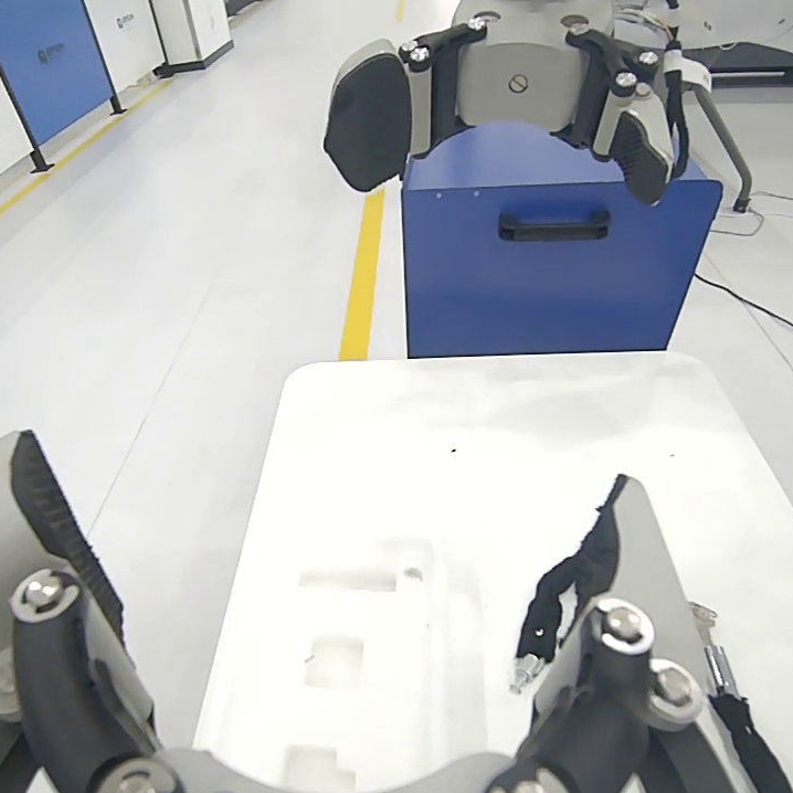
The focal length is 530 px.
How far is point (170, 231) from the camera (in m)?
2.700
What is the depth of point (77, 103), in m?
4.099
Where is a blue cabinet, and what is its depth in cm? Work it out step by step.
Location: (545, 267)
Edge pixels: (403, 242), (708, 233)
Apparent size = √((708 - 403)² + (242 - 233)²) = 305 px
Physical size ≈ 40.5 cm
Distance from the camera = focal length · physical size / apparent size = 530 · 40.5 / 305 = 70.4 cm
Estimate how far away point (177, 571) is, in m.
1.304
